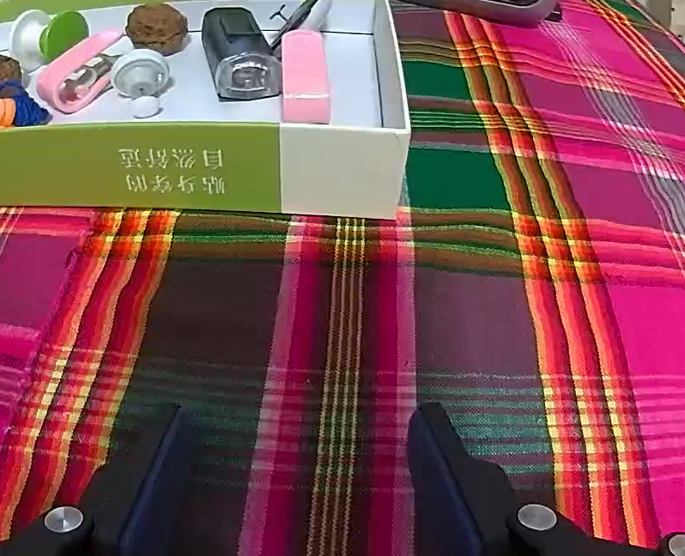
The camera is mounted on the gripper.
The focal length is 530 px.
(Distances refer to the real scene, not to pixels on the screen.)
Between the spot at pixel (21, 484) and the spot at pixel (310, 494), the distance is 73 millimeters.
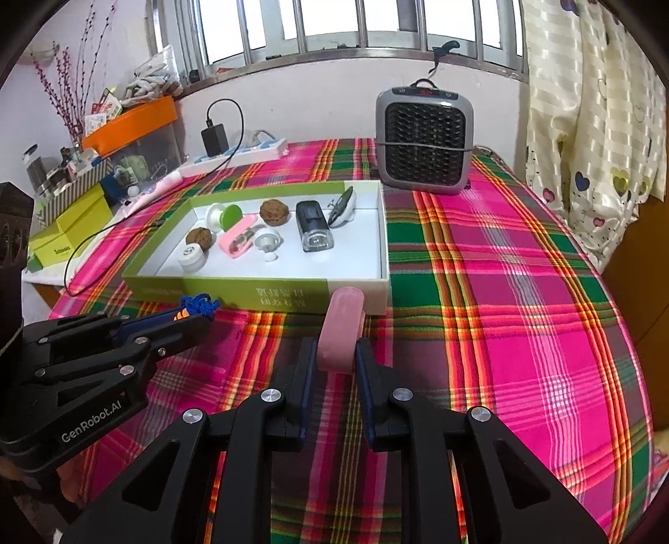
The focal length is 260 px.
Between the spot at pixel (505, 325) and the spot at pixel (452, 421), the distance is 126 millimeters.
